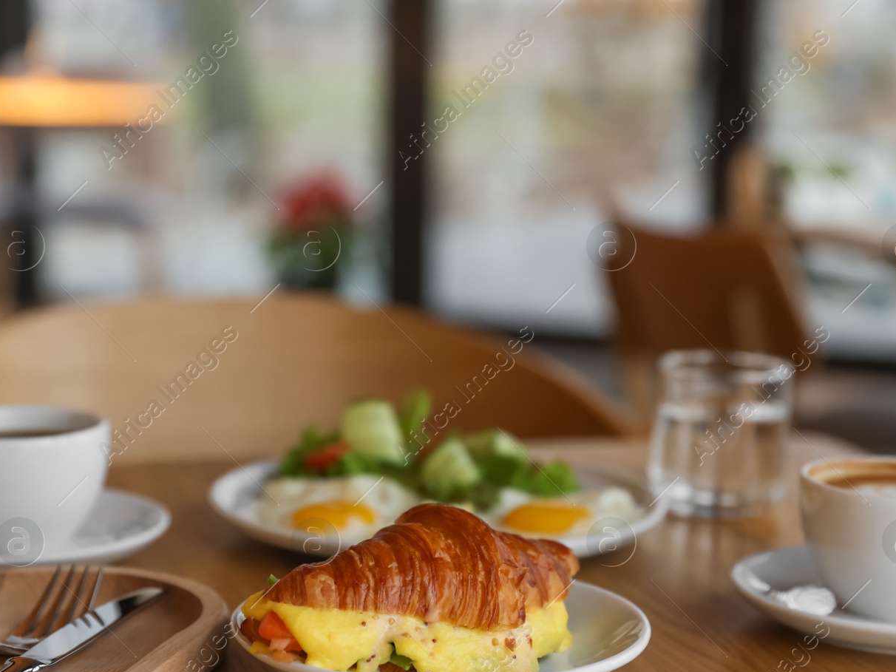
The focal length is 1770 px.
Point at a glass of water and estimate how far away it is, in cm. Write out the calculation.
Location: (721, 432)
Endpoints: (707, 516), (735, 351)
Apparent size = √((735 − 707)² + (516 − 351)²) = 167 px
True size ≈ 10.3 cm
Distance = focal length × true size / apparent size = 1770 × 10.3 / 167 = 109.2 cm
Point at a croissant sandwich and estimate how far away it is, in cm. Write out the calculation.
Location: (422, 603)
Endpoints: (242, 625), (569, 587)
Apparent size = √((569 − 242)² + (625 − 587)²) = 329 px
True size ≈ 14.2 cm
Distance = focal length × true size / apparent size = 1770 × 14.2 / 329 = 76.4 cm
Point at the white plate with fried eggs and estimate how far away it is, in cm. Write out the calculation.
Location: (387, 499)
Endpoints: (209, 503), (664, 517)
Apparent size = √((664 − 209)² + (517 − 503)²) = 455 px
True size ≈ 25.6 cm
Distance = focal length × true size / apparent size = 1770 × 25.6 / 455 = 99.6 cm
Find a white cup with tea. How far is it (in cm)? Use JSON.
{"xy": [9, 474], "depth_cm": 91.7}
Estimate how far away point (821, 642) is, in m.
0.859
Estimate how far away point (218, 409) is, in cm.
145.4
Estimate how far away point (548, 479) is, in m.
1.029
